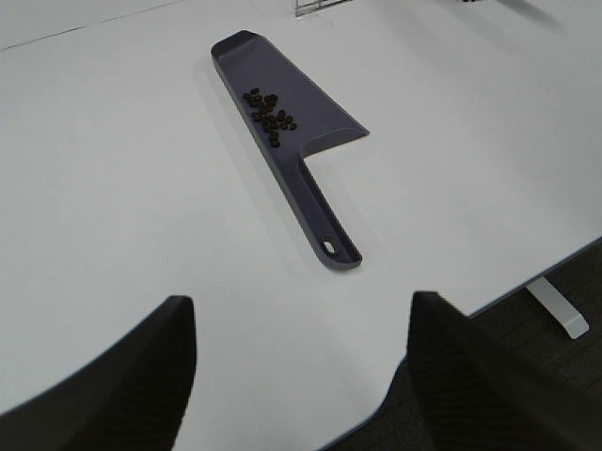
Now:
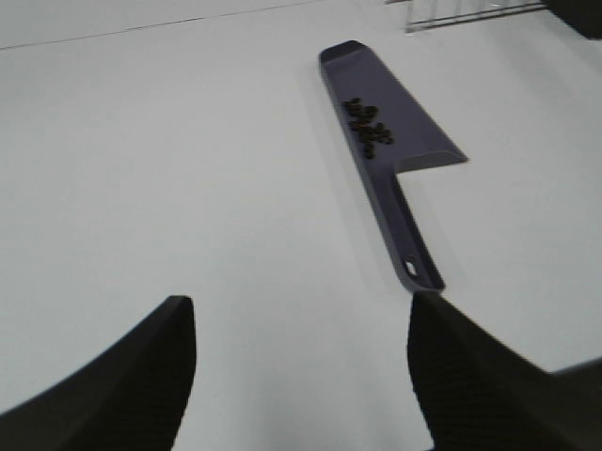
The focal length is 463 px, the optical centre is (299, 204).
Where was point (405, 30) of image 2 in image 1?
[295, 14]
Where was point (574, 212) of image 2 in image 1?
[470, 167]
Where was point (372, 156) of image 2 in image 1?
[277, 144]
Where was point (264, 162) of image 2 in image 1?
[170, 166]
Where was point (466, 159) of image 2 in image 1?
[367, 132]
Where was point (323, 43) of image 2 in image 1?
[213, 38]
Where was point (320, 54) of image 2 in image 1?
[212, 49]
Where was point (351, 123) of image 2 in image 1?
[253, 115]
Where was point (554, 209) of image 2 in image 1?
[452, 168]
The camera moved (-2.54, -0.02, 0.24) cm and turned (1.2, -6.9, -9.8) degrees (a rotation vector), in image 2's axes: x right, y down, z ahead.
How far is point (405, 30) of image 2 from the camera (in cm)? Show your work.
In image 1: (295, 14)
Lens distortion: small
Without the rotation = (295, 14) rotated by (-1.2, 6.9, 9.8) degrees = (382, 30)
Parallax in x = 382 - 405 = -23 px
Pixels from centre = 382 - 299 = 83 px
Depth = (focal length * move right - pixels from centre * move ahead) / parallax = (463 * (-2.54) - 83 * 0.24) / (-23) = (-1176.02 - 19.92) / (-23) = -1195.94 / (-23) = 52.0 cm
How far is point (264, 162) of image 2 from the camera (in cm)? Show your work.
In image 1: (170, 166)
Lens distortion: small
Without the rotation = (170, 166) rotated by (-1.2, 6.9, 9.8) degrees = (236, 160)
Parallax in x = 236 - 264 = -28 px
Pixels from centre = 236 - 299 = -63 px
Depth = (focal length * move right - pixels from centre * move ahead) / parallax = (463 * (-2.54) - (-63) * 0.24) / (-28) = (-1176.02 - (-15.12)) / (-28) = -1160.9 / (-28) = 41.5 cm
